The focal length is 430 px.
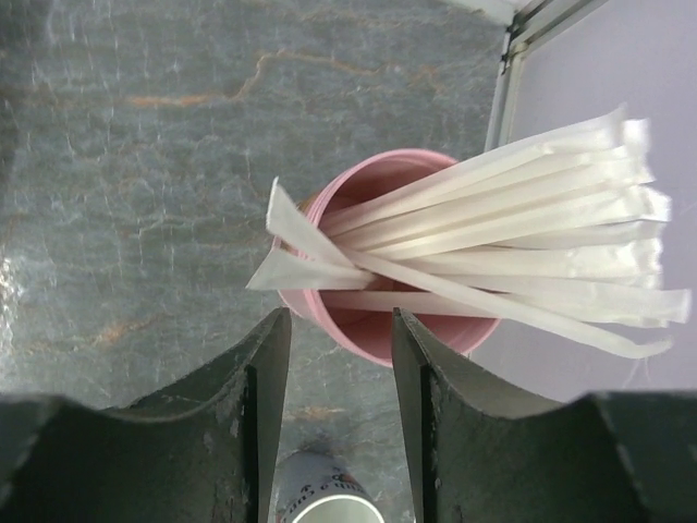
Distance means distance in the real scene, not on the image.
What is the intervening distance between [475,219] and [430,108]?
0.205 metres

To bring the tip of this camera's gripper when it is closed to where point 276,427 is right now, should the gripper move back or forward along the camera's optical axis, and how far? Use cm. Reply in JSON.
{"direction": "back", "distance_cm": 2.4}

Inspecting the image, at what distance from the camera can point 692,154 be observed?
0.262 meters

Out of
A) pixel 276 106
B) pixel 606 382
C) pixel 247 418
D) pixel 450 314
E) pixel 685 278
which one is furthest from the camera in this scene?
pixel 276 106

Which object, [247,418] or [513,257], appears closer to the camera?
[247,418]

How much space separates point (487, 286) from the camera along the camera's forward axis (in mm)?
211

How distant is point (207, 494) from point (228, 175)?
11.32 inches

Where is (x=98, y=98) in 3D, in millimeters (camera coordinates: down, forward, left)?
(-116, 299, 176)

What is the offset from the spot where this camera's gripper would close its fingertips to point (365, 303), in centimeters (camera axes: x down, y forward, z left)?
(0.4, 11.4, -1.4)

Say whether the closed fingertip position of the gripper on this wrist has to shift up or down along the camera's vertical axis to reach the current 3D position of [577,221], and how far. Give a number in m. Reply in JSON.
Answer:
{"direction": "up", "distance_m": 0.037}

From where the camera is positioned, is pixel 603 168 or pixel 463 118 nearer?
pixel 603 168

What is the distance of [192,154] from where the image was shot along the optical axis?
31.7 cm

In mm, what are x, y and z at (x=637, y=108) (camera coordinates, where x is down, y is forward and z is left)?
(-112, 306, -212)

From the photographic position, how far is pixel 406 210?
232 mm

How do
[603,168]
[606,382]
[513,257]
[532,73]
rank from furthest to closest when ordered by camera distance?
[532,73], [606,382], [513,257], [603,168]

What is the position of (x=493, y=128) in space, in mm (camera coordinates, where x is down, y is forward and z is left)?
(-126, 397, -138)

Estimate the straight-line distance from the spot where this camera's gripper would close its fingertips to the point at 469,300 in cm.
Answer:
9.1

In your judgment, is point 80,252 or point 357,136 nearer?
point 80,252

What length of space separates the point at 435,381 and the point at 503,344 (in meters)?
0.332

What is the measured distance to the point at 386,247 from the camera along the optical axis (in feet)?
0.802

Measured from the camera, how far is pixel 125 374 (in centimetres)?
30.4

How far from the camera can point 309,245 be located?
0.550 feet

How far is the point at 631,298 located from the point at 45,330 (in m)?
0.344

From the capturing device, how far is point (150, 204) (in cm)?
30.9

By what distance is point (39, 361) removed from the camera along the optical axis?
0.948 feet

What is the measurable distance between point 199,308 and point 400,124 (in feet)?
0.733

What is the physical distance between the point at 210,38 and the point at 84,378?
265mm
